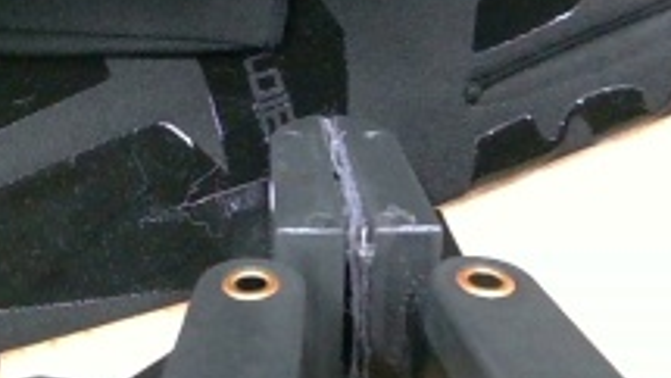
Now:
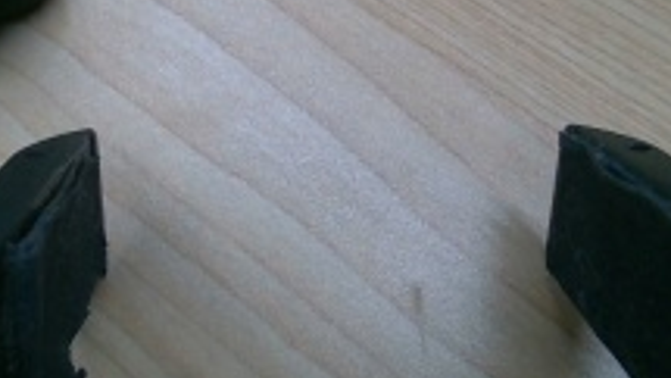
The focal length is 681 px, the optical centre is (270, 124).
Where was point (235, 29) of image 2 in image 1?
out of view
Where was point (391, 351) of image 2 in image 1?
out of view
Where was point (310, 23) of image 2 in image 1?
out of view
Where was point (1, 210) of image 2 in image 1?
on the gripper
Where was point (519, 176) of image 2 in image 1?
out of view
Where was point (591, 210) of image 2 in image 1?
on the gripper
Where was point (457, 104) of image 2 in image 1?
out of view
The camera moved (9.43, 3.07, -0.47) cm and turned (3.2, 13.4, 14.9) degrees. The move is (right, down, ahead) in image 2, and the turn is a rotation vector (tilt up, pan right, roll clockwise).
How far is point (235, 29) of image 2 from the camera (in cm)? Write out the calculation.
In image 1: out of view, so can't triangulate
Estimated depth ≈ 12.7 cm
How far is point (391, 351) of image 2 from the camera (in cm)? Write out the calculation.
In image 1: out of view, so can't triangulate
Estimated depth ≈ 9.8 cm
